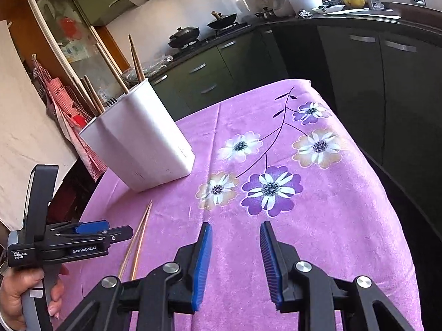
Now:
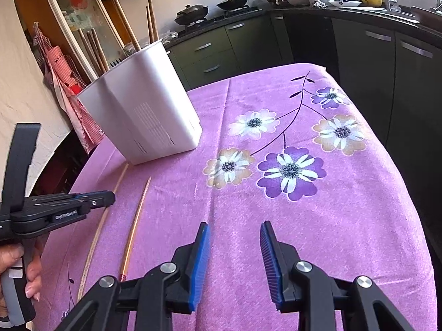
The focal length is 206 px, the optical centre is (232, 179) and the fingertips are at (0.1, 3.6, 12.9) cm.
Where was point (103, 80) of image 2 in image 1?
[100, 120]
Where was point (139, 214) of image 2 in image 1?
[143, 237]
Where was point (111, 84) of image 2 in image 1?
[108, 123]
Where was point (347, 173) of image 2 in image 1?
[323, 185]
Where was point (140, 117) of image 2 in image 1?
[137, 150]
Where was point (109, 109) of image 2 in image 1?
[109, 144]
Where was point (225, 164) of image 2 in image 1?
[214, 187]
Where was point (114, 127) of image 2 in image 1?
[115, 159]
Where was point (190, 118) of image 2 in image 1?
[181, 147]
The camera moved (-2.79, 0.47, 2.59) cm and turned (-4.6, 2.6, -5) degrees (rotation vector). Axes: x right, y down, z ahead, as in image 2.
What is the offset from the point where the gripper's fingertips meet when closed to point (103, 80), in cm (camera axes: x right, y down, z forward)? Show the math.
Match in image 1: (100, 120)
Lens distortion: too large to triangulate
Estimated depth ≈ 19.5 cm
Right of the camera ≈ -16.0 cm
Down from the camera ≈ -12.4 cm
From the fingertips = (right, down, depth) − fingertips = (-16.0, -12.4, 19.5) − (0.1, 3.6, 12.9) = (-16.1, -16.0, 6.6) cm
Would closing now pinch that exact spot? no
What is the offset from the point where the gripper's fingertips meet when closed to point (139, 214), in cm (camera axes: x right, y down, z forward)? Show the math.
Match in image 1: (143, 237)
Lens distortion: too large to triangulate
Estimated depth ≈ 24.1 cm
Right of the camera ≈ -11.9 cm
Down from the camera ≈ 4.4 cm
From the fingertips = (right, down, depth) − fingertips = (-11.9, 4.4, 24.1) − (0.1, 3.6, 12.9) = (-12.0, 0.8, 11.2) cm
Would closing now pinch that exact spot? no
